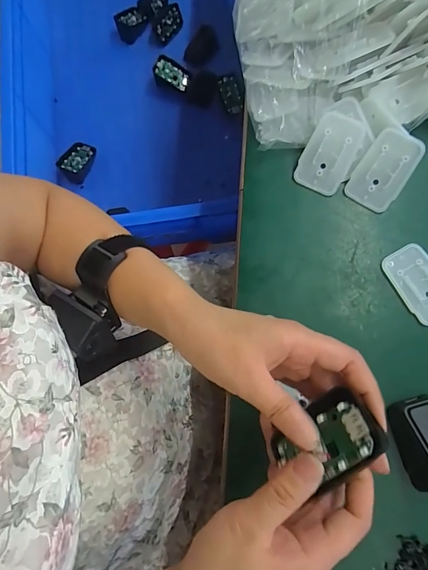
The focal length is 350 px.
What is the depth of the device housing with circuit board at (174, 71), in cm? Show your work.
Opposite edges: (153, 66), (190, 81)
Actual span ≈ 7.5 cm
Span in pixels = sqrt((190 - 153)^2 + (81 - 66)^2) = 40 px
Distance = focal length * actual span / span in pixels = 350 * 7.5 / 40 = 65.6 cm
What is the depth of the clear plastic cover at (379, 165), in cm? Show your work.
Opposite edges: (408, 133), (360, 205)
Actual span ≈ 7.9 cm
Span in pixels = sqrt((408 - 360)^2 + (205 - 133)^2) = 87 px
Distance = focal length * actual span / span in pixels = 350 * 7.9 / 87 = 31.8 cm
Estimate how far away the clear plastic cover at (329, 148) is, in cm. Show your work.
Opposite edges: (349, 116), (311, 190)
Actual span ≈ 7.8 cm
Span in pixels = sqrt((349 - 311)^2 + (190 - 116)^2) = 83 px
Distance = focal length * actual span / span in pixels = 350 * 7.8 / 83 = 32.9 cm
